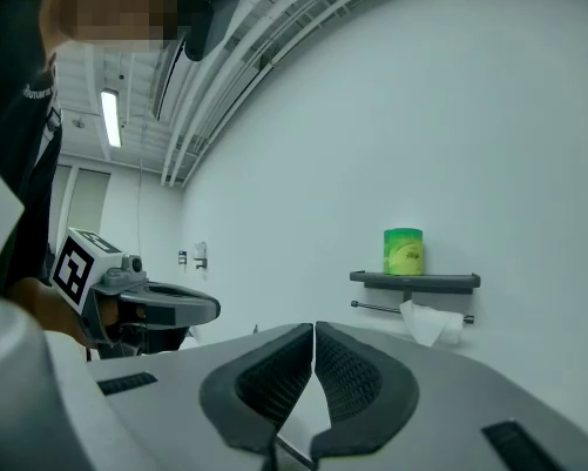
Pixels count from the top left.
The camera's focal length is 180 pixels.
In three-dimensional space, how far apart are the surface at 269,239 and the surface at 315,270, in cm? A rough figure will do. I get 34 centimeters.
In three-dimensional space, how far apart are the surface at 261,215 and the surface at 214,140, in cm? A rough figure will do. I get 190 centimeters.
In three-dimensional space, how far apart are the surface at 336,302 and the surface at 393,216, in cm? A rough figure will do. I get 33 centimeters.
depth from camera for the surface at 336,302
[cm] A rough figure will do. About 56 centimeters.
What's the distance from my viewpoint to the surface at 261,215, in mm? 969 millimeters from the camera.
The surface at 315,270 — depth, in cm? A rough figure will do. I'd say 65 centimeters.
